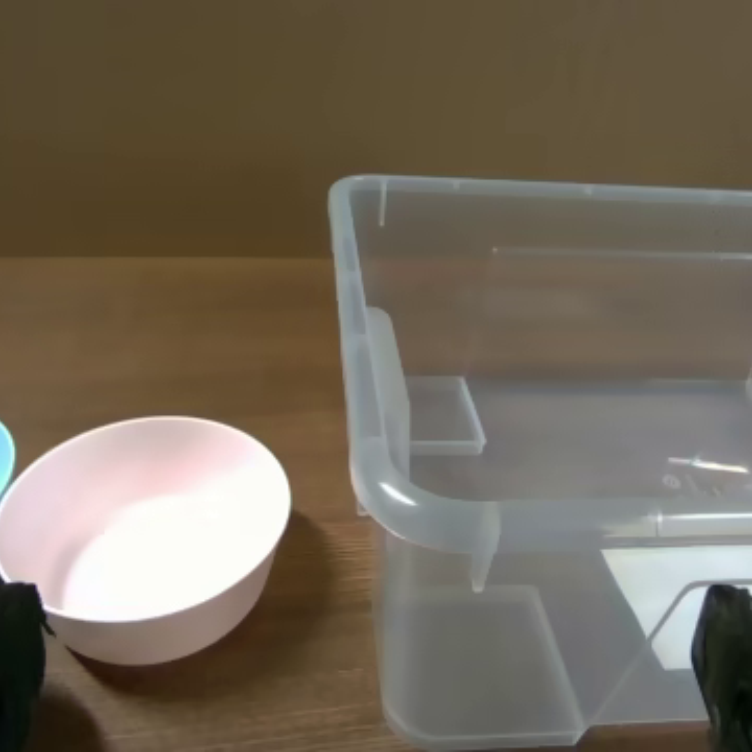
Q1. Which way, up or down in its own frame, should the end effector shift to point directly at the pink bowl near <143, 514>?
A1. down

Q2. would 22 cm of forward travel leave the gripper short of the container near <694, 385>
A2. yes

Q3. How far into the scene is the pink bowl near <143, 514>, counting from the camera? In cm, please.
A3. 33.0

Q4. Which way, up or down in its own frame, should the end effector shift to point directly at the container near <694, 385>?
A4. down

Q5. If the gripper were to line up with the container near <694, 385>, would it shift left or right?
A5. right

